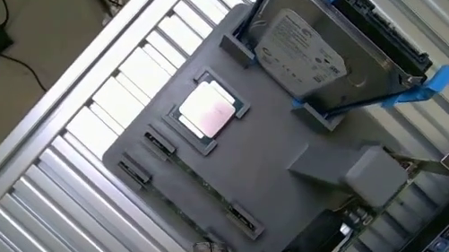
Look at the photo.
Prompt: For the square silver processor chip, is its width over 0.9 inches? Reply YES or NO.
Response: YES.

